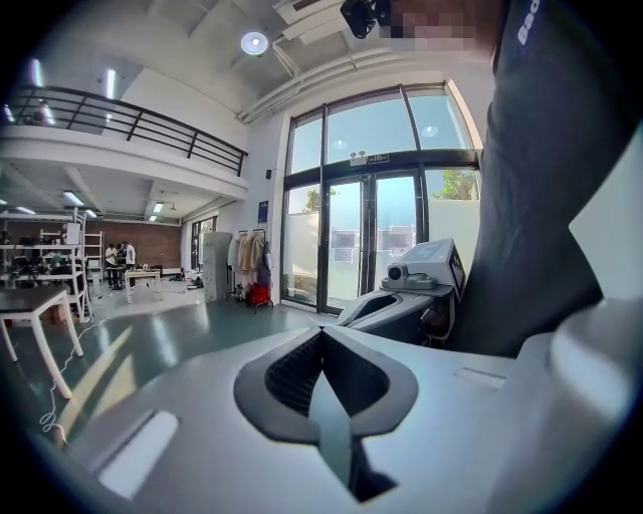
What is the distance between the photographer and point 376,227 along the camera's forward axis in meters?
2.190

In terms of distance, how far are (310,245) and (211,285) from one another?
2696mm

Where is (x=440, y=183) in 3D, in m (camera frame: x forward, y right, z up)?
(1.738, 1.721, 1.002)

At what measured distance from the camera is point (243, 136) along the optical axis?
3095mm

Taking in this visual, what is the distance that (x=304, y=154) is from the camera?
2778 millimetres

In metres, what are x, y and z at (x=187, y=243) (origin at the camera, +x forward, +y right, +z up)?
(5.436, -5.953, 0.400)

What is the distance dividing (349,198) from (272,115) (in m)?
3.010

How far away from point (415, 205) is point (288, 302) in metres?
2.818

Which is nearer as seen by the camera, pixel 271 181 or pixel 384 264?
pixel 384 264

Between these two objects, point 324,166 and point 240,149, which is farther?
point 240,149

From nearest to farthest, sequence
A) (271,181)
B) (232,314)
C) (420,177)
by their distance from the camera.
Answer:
(420,177), (232,314), (271,181)

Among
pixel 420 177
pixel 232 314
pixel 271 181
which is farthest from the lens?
pixel 271 181

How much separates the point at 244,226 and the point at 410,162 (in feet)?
11.193

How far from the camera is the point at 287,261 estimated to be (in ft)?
9.881

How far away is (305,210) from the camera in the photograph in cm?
283.9

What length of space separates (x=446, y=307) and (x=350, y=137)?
3089 millimetres

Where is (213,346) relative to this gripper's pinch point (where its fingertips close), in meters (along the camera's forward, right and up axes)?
(1.268, -1.268, -1.055)

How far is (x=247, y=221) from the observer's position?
313.7 centimetres

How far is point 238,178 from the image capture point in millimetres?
2933

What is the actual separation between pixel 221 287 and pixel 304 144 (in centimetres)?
373.2

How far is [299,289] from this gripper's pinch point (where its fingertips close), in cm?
291.2

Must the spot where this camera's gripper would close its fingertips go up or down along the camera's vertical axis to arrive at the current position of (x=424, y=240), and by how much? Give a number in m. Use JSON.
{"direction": "up", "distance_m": 0.220}

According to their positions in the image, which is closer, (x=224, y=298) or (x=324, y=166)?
(x=324, y=166)

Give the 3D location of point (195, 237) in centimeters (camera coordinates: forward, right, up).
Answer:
(547.4, -548.7, 65.6)

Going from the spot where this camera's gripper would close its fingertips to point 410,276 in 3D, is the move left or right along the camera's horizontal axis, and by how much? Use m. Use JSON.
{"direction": "right", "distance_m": 0.112}

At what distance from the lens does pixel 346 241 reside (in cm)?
243.2

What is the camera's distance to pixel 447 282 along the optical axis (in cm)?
14.9
